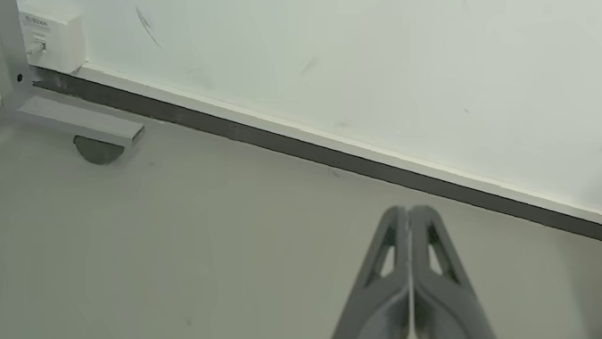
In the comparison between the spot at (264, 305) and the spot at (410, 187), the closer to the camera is the spot at (264, 305).
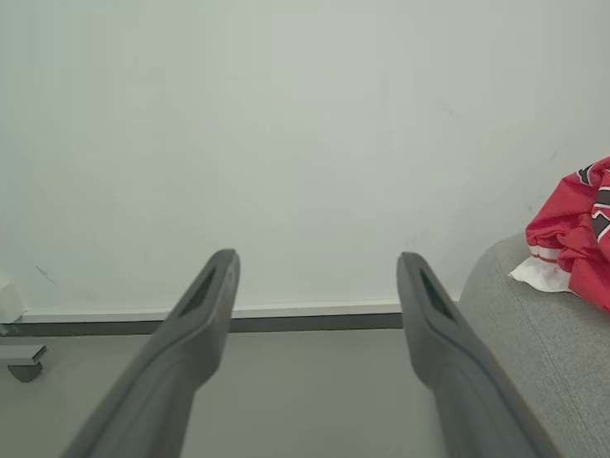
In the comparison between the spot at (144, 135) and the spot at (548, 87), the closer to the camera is the spot at (548, 87).
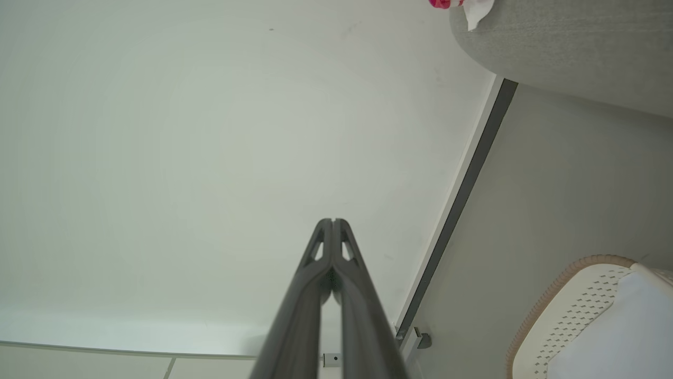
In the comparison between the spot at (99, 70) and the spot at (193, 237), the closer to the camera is the spot at (99, 70).
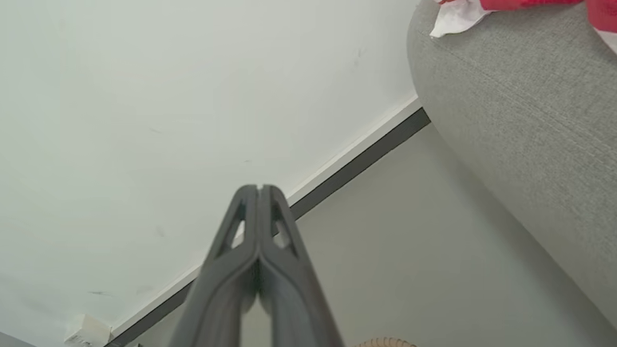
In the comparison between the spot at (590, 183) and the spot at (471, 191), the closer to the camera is the spot at (590, 183).
